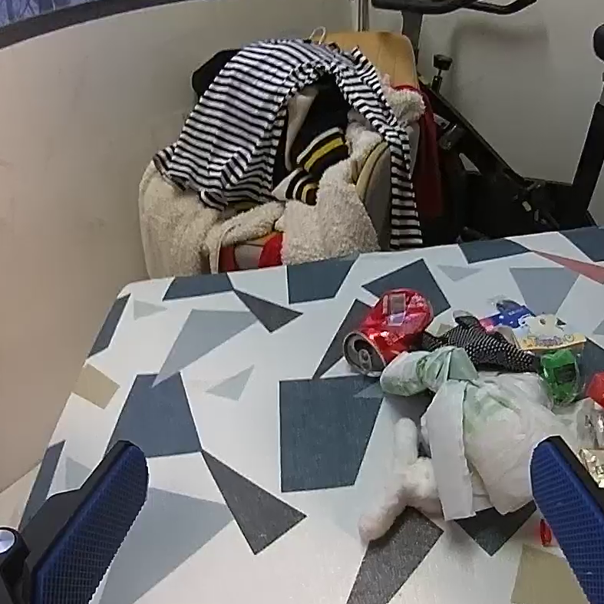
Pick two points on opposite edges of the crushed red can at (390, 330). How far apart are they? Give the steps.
True size ≈ 10.8 cm
Edges: (357, 369), (421, 294)
Size in the image = √((421 - 357)² + (369 - 294)²) = 99 px
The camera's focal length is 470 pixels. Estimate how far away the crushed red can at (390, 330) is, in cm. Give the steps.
Depth = focal length × true size / size in the image = 470 × 10.8 / 99 = 51.3 cm
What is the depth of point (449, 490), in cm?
30.8
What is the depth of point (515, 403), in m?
0.309
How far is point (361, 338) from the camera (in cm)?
47.6
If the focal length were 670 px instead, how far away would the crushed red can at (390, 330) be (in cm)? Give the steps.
Depth = focal length × true size / size in the image = 670 × 10.8 / 99 = 73.1 cm
